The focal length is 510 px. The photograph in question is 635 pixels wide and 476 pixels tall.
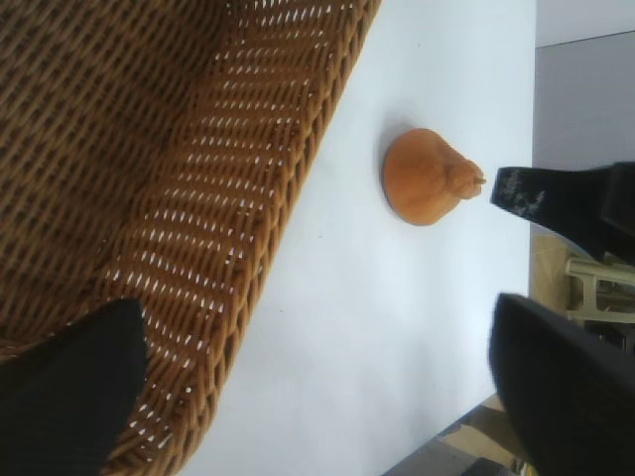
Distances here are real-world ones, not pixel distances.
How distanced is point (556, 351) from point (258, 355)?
0.291 meters

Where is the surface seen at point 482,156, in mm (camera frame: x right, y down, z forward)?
(187, -81, 604)

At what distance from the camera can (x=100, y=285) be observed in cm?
24.6

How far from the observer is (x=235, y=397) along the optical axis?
1.148 feet

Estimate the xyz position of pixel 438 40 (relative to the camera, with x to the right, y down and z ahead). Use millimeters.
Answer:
(115, -185, 517)

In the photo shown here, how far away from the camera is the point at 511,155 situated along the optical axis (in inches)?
26.22

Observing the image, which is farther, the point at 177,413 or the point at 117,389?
the point at 177,413

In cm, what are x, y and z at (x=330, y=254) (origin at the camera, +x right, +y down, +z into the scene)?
(0.6, 2.4, 41.5)

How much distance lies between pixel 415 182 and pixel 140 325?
34.7 cm

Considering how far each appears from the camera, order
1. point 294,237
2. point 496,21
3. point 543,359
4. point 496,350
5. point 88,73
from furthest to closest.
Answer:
point 496,21, point 294,237, point 88,73, point 496,350, point 543,359

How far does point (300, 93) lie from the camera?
0.249 meters

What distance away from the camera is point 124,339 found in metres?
0.112

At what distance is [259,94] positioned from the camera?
263 mm

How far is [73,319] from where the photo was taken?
24.2 cm

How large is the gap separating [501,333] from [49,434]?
9.3 centimetres

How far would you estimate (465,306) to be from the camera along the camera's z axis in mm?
593

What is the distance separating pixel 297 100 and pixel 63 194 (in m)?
0.115

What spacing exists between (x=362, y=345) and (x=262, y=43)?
10.88 inches

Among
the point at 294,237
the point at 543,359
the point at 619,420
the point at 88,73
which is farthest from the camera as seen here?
the point at 294,237

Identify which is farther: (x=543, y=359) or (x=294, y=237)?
(x=294, y=237)

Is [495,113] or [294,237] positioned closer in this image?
[294,237]

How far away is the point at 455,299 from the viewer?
1.888ft

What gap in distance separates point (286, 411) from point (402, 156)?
0.232m
